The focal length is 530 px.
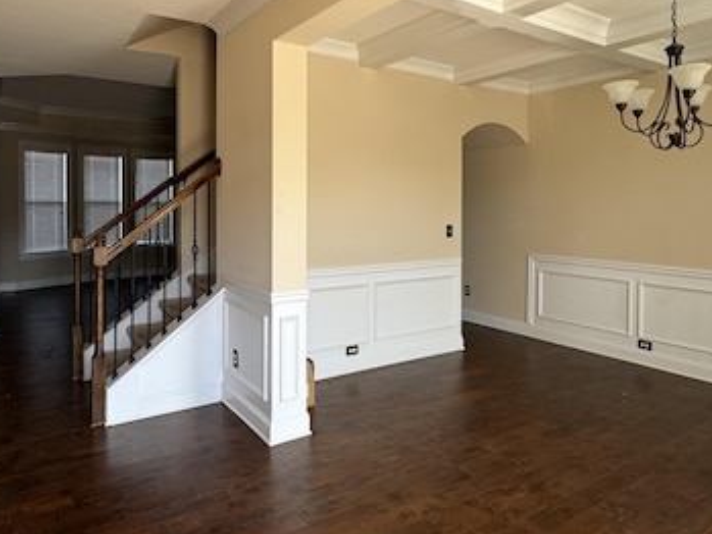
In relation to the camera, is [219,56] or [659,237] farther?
[659,237]

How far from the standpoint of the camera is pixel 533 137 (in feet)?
18.2

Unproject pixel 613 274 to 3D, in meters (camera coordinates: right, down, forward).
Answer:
(2.42, 0.04, 5.01)

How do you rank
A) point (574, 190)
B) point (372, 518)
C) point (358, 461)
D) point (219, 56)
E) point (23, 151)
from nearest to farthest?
1. point (372, 518)
2. point (358, 461)
3. point (219, 56)
4. point (574, 190)
5. point (23, 151)

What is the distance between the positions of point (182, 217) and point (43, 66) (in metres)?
1.97

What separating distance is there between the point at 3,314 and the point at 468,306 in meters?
5.87

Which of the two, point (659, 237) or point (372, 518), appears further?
point (659, 237)

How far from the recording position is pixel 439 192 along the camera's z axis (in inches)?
198

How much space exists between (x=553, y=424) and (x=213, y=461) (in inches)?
84.4

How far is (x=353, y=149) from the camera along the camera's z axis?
4464mm

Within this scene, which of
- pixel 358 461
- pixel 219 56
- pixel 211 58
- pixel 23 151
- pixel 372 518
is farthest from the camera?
pixel 23 151

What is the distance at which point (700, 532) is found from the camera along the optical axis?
8.08 feet

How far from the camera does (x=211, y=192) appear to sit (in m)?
4.46

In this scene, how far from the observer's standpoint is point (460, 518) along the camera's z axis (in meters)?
2.57

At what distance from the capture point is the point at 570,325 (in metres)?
5.41

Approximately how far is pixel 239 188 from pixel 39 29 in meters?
1.99

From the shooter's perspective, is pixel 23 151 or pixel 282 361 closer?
pixel 282 361

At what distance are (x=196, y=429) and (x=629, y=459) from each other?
2.58 meters

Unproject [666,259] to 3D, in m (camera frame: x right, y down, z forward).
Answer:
(2.70, -0.09, 4.61)

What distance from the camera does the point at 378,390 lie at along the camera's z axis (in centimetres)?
422

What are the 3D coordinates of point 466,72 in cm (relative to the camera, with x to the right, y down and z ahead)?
(102, -182, 473)

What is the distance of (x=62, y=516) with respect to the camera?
257cm

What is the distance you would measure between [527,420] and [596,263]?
2.15 meters
